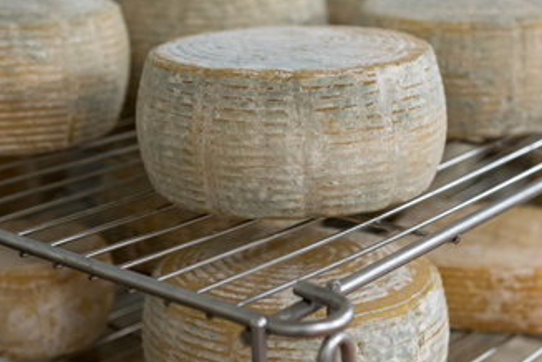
distance from camera to the small cheese round near [292, 120]?
A) 39.2 inches
B) 26.7 inches
A
Is the camera more than 33 inches away from the spot at [468, 12]?
A) No
B) Yes
B
Length of the straight line joining the small cheese round near [292, 120] and the spot at [468, 12]?
A) 5.4 inches
B) 1.6 inches
C) 9.9 inches
D) 3.0 inches
C
What's the distance to the spot at [87, 329] from the camera position?
A) 45.2 inches
B) 71.2 inches
A
what is distance of the spot at [131, 344] to the camera
A) 75.3 inches
B) 49.3 inches
B
So how far away from us is the spot at [514, 220] in this picture?
A) 159.8 inches
B) 90.2 inches
C) 28.8 inches
D) 50.9 inches
D
